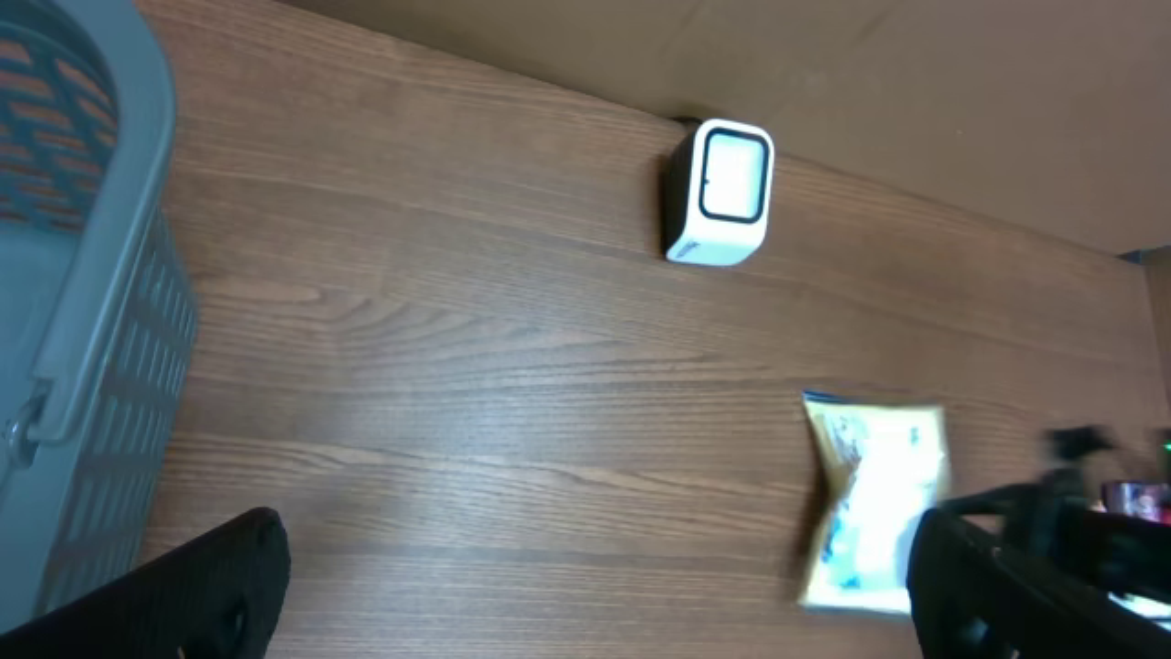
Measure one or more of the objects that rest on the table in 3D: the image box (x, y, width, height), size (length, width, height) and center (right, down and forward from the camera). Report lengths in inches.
white and black box: [662, 119, 112, 146]; [4.6, 3.5, 3.6]; [4.9, -4.9, 23.1] in

